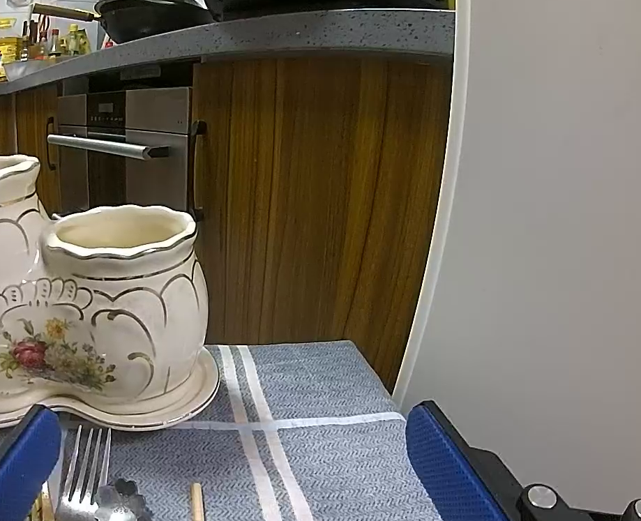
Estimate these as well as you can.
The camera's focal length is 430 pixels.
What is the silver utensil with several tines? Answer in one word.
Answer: Fork
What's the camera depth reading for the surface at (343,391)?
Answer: Approximately 29.1 centimetres
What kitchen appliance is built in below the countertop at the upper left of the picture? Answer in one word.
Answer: Oven
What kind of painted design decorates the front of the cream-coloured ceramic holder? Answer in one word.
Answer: Floral
